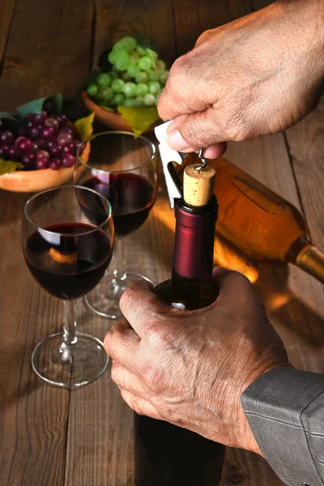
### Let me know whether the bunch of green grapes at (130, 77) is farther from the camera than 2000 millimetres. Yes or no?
No.

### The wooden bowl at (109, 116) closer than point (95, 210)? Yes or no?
No.

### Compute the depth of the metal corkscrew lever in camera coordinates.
779 millimetres.

